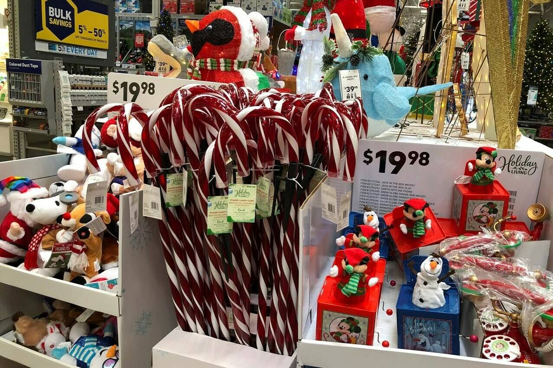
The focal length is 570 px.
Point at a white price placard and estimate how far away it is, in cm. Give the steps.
Pixel: (436, 175)
Edges: (355, 175), (541, 177)
Size in the image = √((541 - 355)² + (177 - 175)²) = 186 px
Real size ≈ 56.0 cm
Distance = focal length · real size / size in the image = 570 · 56.0 / 186 = 171.6 cm
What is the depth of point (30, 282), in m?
1.607
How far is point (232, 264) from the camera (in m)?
1.418
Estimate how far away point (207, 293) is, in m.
1.505
